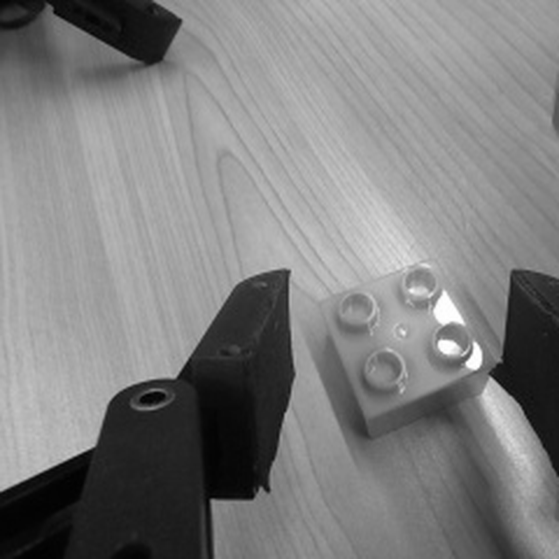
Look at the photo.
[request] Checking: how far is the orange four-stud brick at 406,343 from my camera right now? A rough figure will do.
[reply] 115 millimeters
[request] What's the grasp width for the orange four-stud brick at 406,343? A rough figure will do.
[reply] 31 millimeters
